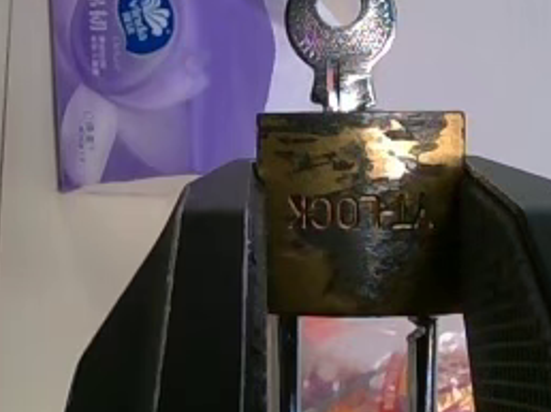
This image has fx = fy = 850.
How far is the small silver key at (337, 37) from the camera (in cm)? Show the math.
Physical size ≈ 1.2 cm
Endpoints: (289, 37), (391, 37)
Apparent size = 391 - 289 = 102 px
Depth = focal length * physical size / apparent size = 850 * 1.2 / 102 = 10.0 cm
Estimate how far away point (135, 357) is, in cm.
6.6
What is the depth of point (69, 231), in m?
0.335
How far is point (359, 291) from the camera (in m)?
0.096
